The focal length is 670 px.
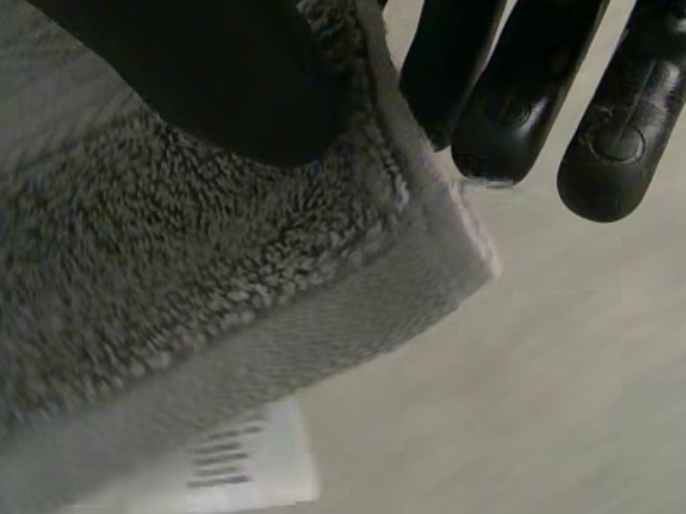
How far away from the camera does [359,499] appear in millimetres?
579

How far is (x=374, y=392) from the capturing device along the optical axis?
57.6 cm

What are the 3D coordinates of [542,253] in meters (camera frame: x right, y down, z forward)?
(0.174, -0.003, 0.573)

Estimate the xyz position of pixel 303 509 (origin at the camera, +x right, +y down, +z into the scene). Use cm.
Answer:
(-3.2, 21.0, 57.9)

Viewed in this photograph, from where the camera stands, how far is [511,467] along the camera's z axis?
0.581m

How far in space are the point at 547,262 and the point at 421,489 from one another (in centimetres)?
22.2

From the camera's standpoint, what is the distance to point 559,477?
1.908ft

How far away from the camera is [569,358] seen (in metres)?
0.577

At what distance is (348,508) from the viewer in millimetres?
580

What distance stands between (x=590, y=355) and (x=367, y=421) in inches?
7.91

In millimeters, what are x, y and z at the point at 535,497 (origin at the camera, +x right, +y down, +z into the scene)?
(167, 208, 582)

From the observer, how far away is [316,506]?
1.897 ft

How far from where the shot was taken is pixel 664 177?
562mm

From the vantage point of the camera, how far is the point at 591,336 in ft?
1.889

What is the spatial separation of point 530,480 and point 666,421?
0.131 metres
